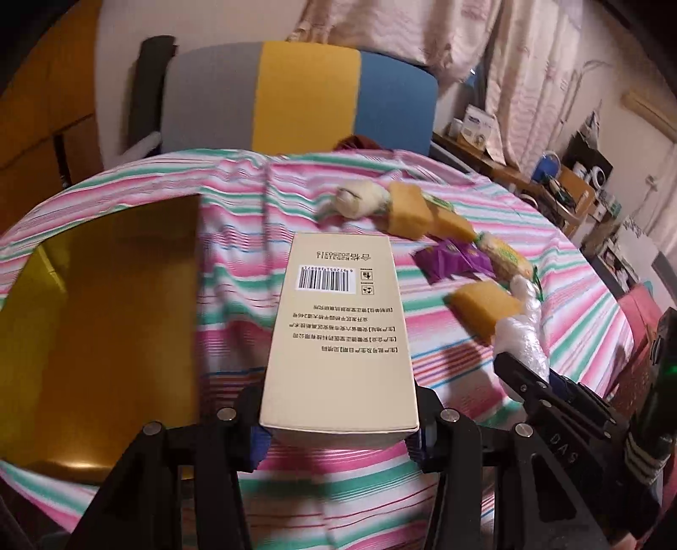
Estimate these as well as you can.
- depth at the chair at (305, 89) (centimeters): 72.5
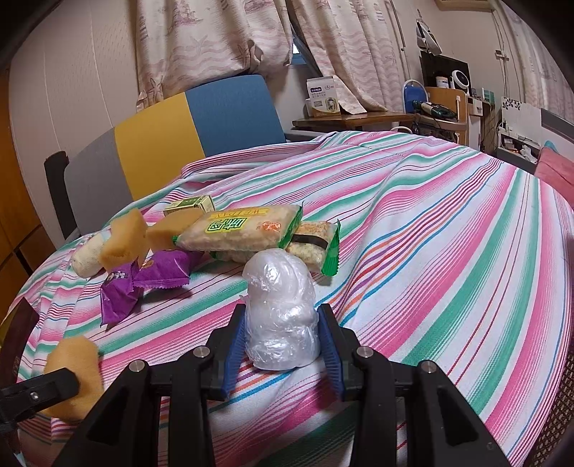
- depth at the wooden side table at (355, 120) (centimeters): 77.2
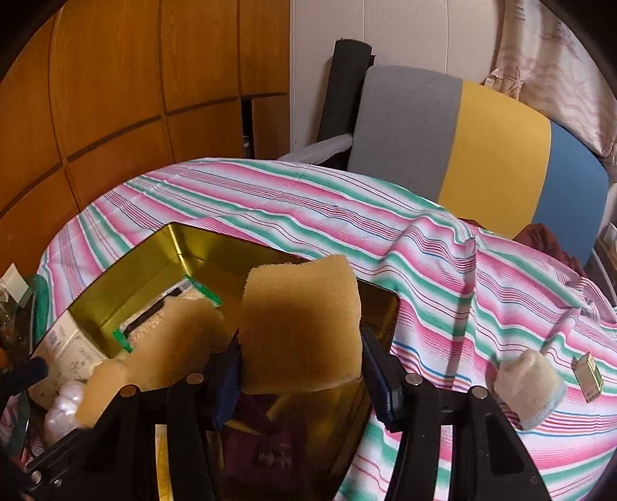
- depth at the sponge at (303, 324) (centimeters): 9.7
